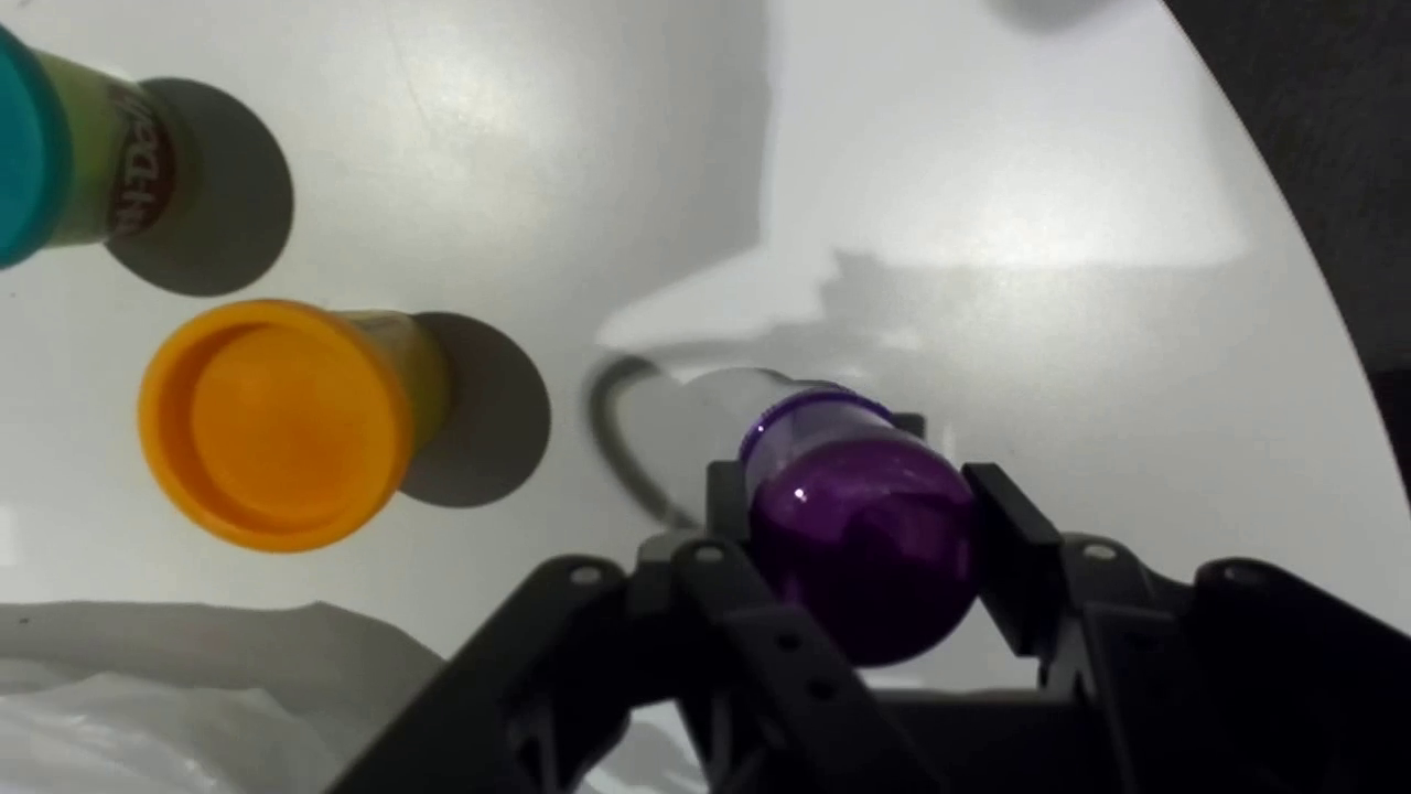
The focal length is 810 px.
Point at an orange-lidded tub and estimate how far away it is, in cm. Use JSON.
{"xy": [276, 426], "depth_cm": 16.2}
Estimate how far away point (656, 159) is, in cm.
19.7
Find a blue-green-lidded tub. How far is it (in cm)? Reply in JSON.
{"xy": [71, 156], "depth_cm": 15.4}
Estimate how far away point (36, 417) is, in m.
0.216
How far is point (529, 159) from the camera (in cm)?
19.8
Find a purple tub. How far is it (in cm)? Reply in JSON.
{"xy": [864, 568], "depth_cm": 14.4}
